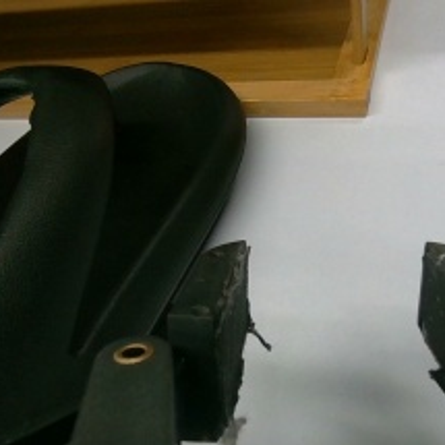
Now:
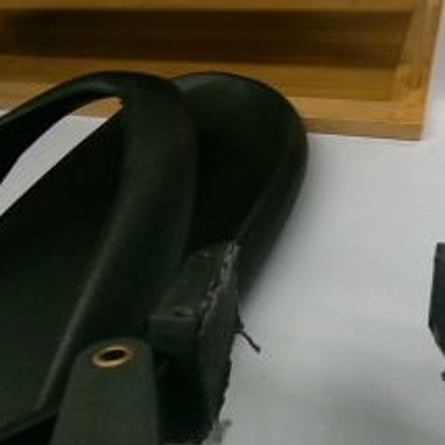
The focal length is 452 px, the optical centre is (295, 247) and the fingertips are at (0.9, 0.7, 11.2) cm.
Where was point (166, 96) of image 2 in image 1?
[81, 87]
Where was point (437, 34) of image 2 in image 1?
[387, 7]
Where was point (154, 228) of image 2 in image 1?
[58, 224]
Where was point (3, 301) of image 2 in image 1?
out of view
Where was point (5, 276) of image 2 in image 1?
out of view
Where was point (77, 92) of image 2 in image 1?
out of view
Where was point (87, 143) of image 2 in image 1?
[16, 145]
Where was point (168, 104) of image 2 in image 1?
[82, 96]
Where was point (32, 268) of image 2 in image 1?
out of view
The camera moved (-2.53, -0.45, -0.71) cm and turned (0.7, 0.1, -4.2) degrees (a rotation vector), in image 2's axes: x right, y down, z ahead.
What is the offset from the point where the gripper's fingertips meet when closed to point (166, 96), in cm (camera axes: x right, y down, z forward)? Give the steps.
In image 1: (81, 87)
Lens distortion: small
Corrected for the turn = (81, 87) rotated by (-0.7, -0.1, 4.2) degrees = (93, 78)
Shift in x = 93 - 166 = -73 px
Pixels from centre = 93 - 295 = -202 px
Depth = (focal length * move right - pixels from centre * move ahead) / shift = (452 * (-2.53) - (-202) * (-0.71)) / (-73) = (-1143.56 - 143.42) / (-73) = -1286.98 / (-73) = 17.6 cm
Right of the camera = (x - centre x) * depth / focal length = (166 - 295) * 17.6 / 452 = -5.0 cm
Down from the camera = (y - centre y) * depth / focal length = (96 - 247) * 17.6 / 452 = -5.9 cm
Offset = (right, down, depth) - fingertips = (-5.0, -5.9, 17.6) - (0.9, 0.7, 11.2) = (-5.9, -6.6, 6.4) cm
If I closed now, would that point be between the fingertips? no
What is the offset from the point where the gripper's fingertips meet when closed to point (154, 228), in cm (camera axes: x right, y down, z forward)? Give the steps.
In image 1: (58, 224)
Lens distortion: small
Corrected for the turn = (58, 224) rotated by (-0.7, -0.1, 4.2) degrees = (59, 212)
Shift in x = 59 - 154 = -95 px
Pixels from centre = 59 - 295 = -236 px
Depth = (focal length * move right - pixels from centre * move ahead) / shift = (452 * (-2.53) - (-236) * (-0.71)) / (-95) = (-1143.56 - 167.56) / (-95) = -1311.12 / (-95) = 13.8 cm
Right of the camera = (x - centre x) * depth / focal length = (154 - 295) * 13.8 / 452 = -4.3 cm
Down from the camera = (y - centre y) * depth / focal length = (228 - 247) * 13.8 / 452 = -0.6 cm
Offset = (right, down, depth) - fingertips = (-4.3, -0.6, 13.8) - (0.9, 0.7, 11.2) = (-5.2, -1.3, 2.6) cm
If I closed now, would that point be between the fingertips? no
